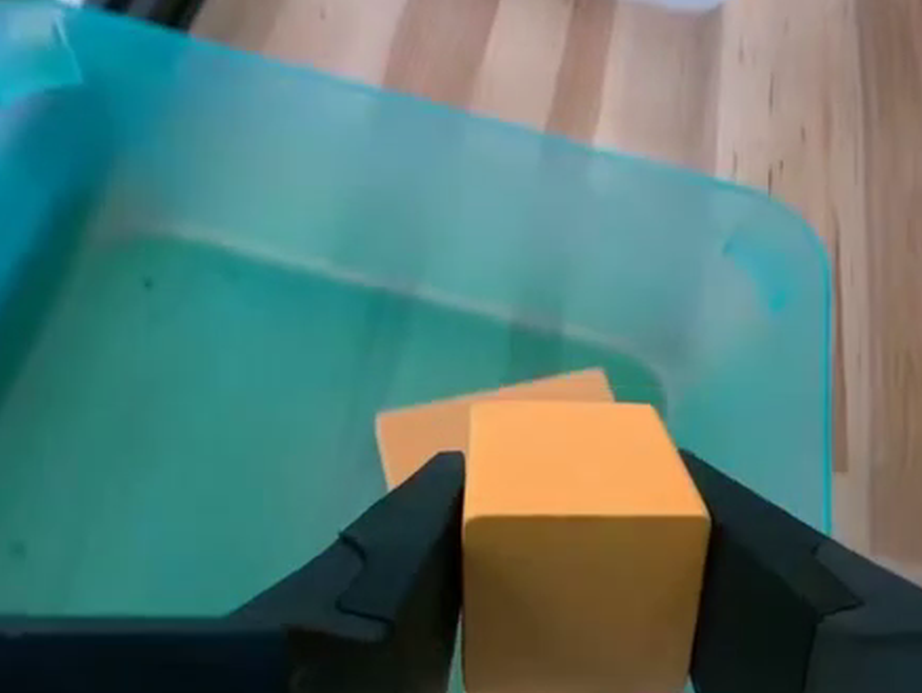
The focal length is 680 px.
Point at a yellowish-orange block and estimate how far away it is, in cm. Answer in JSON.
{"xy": [586, 519], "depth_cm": 8.0}
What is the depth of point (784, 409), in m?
0.143
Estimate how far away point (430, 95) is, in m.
0.229
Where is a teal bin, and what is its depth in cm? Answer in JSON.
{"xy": [188, 249], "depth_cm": 18.9}
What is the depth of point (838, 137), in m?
0.254
